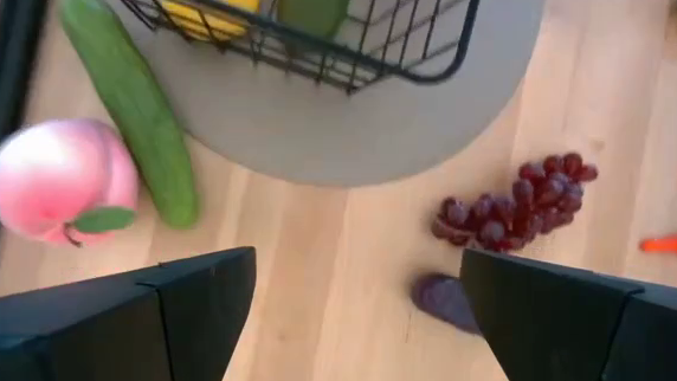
Report the depth value at the spot at <146, 228>. Give it in millimetres.

278 millimeters

What's the depth of the spot at <75, 237> in this frame in millimetres?

225 millimeters

From this vantage point, how far off is the spot at <527, 25> in millimetres?

355 millimeters

How much more distant from the viewpoint is the spot at <468, 62> than the spot at <224, 108> in millimetres?

47 millimeters

Could you estimate how far the spot at <427, 272> is from the camera in millimetres?

327 millimeters

Looking at this photo, what's the depth of the spot at <469, 211> in millimetres?

306 millimeters

